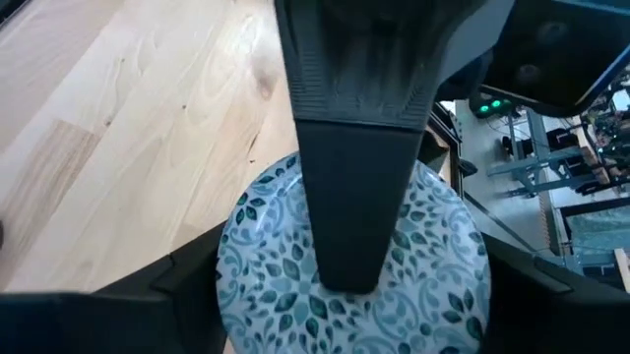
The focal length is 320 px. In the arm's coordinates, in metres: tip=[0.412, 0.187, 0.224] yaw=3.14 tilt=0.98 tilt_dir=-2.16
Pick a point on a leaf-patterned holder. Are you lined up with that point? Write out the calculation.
Leaf-patterned holder: at (266, 246)
Spot straight below the gripper: (152, 276)
Error right in the picture ~ -0.039 m, ignoring height (the point only appears right of the landing spot because of the viewpoint)
Error up in the picture ~ -0.012 m, ignoring height (the point only appears above the landing spot because of the viewpoint)
Picture right, in the arm's axes = (cos(yaw), sin(yaw)) = (cos(3.14), sin(3.14)) = (-1.000, 0.002)
Picture up, in the arm's axes = (-sin(yaw), cos(yaw)) = (-0.002, -1.000)
Move = error right * picture right + error up * picture up = -0.039 * (-1.000, 0.002) + (-0.012) * (-0.002, -1.000) = (0.039, 0.012) m
New position = tip + move = (0.412, 0.187) + (0.039, 0.012) = (0.451, 0.199) m
Length of the move = sqrt(0.039**2 + 0.012**2) = 0.041 m
Lined up (within 0.02 m)? 0.041 >= 0.02, so no
